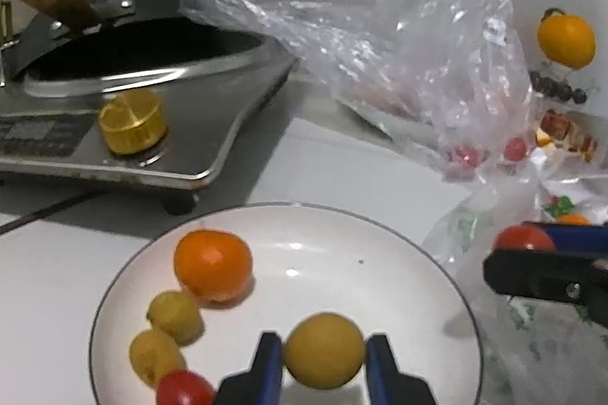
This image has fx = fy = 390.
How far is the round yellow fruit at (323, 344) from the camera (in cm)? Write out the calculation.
True span ≈ 2.4 cm
Edges: (323, 312), (323, 390)
Span in pixels = 390 - 312 = 78 px
Distance from the camera = focal length * true span / span in pixels = 390 * 2.4 / 78 = 12.0 cm
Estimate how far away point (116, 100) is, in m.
0.189
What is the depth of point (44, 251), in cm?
22.3
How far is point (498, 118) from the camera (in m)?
0.334
